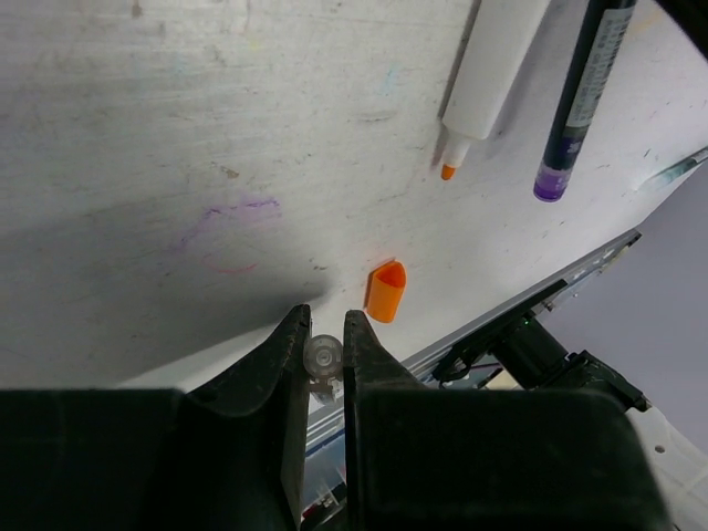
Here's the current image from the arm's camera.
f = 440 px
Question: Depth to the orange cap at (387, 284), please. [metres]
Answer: about 0.164 m

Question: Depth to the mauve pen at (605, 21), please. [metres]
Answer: about 0.093 m

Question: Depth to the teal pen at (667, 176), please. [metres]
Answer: about 0.372 m

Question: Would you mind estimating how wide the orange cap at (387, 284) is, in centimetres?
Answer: about 1.3 cm

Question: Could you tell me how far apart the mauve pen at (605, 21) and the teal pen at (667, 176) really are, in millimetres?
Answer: about 358 mm

